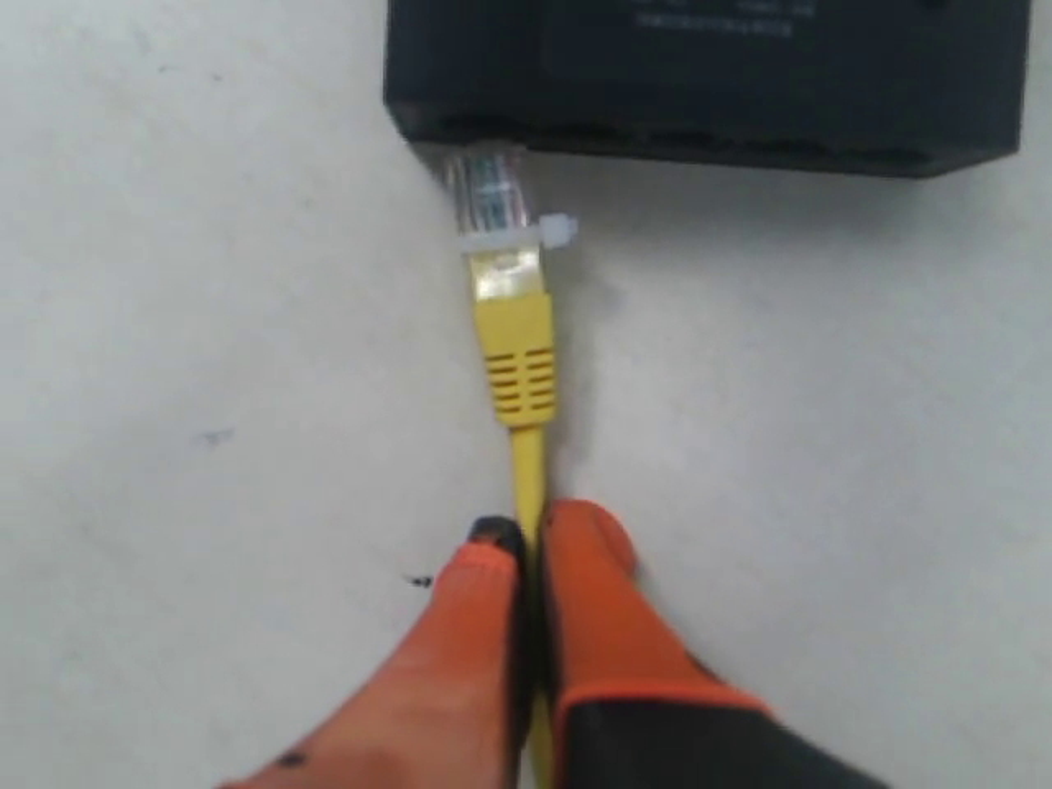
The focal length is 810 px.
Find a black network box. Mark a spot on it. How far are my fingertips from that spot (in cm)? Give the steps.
Where the fingertips would meet: at (534, 588), depth ≈ 12.0 cm
Black network box: at (845, 86), depth ≈ 10.4 cm
Ahead = object depth - fingertip depth = 10.4 - 12.0 = -1.6 cm
Right of the fingertips ≈ 3.9 cm
Down from the fingertips ≈ -6.9 cm
Distance = √(ahead² + right² + down²) = √((-1.6)² + 3.9² + (-6.9)²) = 8.1 cm
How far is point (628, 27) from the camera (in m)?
0.103
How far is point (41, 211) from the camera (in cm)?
12.3
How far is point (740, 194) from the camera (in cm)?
12.8
